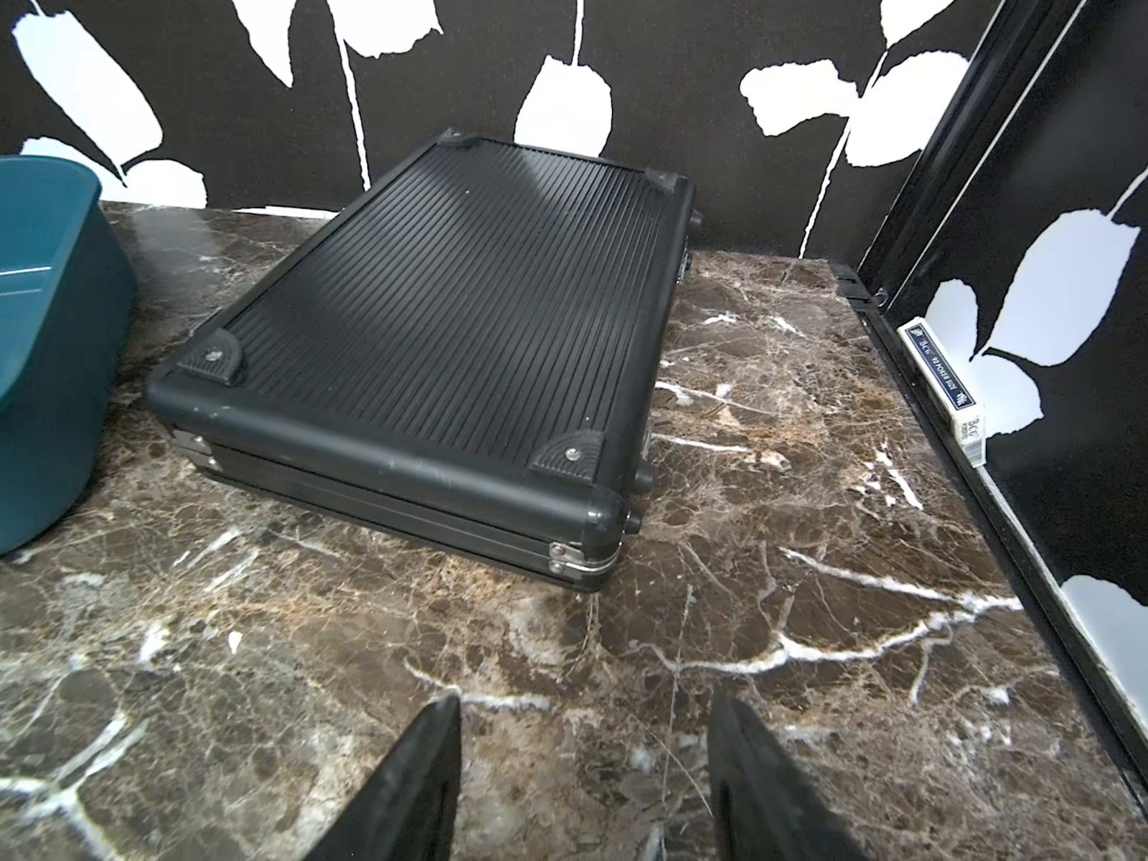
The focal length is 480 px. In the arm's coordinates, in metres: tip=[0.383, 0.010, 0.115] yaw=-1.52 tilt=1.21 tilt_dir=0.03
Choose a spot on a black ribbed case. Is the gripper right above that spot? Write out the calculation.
Black ribbed case: pixel (420, 387)
Going straight down, the gripper lands at: (558, 807)
Error right in the picture ~ -0.068 m
Error up in the picture ~ 0.128 m
Picture right, in the arm's axes = (cos(yaw), sin(yaw)) = (cos(-1.52), sin(-1.52)) = (0.051, -0.999)
Picture up, in the arm's axes = (-sin(yaw), cos(yaw)) = (0.999, 0.051)
Move = error right * picture right + error up * picture up = -0.068 * (0.051, -0.999) + 0.128 * (0.999, 0.051) = (0.124, 0.074) m
Target = tip + move = (0.383, 0.010) + (0.124, 0.074) = (0.507, 0.084) m
Length of the move = sqrt(0.124**2 + 0.074**2) = 0.144 m
Lined up (within 0.02 m)? 0.144 >= 0.02, so no
